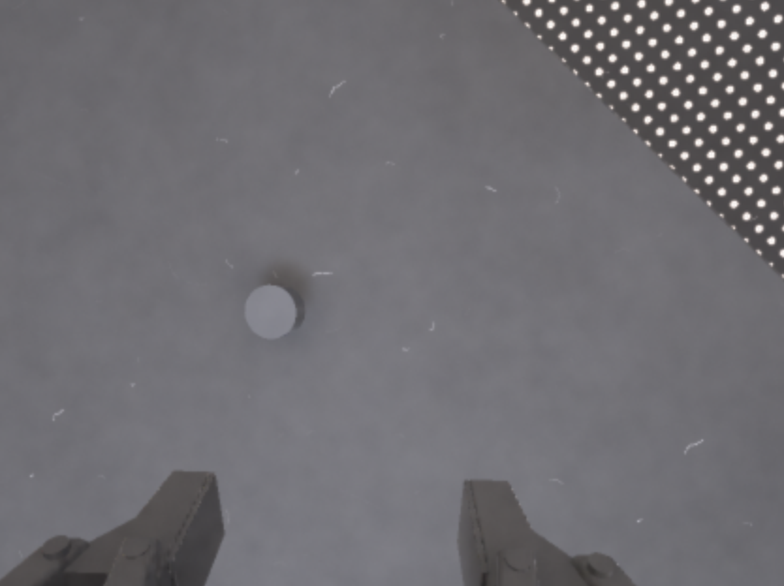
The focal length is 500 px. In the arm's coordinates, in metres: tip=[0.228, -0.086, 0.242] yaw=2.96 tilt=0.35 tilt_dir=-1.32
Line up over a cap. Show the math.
Cap: at (275, 310)
Spot straight below the gripper: (419, 363)
Offset right in the image ≈ -0.095 m
Offset up in the image ≈ 0.033 m
Image right, in the arm's axes = (cos(yaw), sin(yaw)) = (cos(2.96), sin(2.96)) = (-0.984, 0.181)
Image up, in the arm's axes = (-sin(yaw), cos(yaw)) = (-0.181, -0.984)
Move = offset right · image right + offset up · image up = -0.095 · (-0.984, 0.181) + 0.033 · (-0.181, -0.984) = (0.088, -0.050) m
Target = tip + move = (0.228, -0.086) + (0.088, -0.050) = (0.316, -0.136) m
Distance to move = √(0.088² + (-0.050)²) = 0.101 m
Already lined up (within 0.02 m)? 0.101 ≥ 0.02, so no
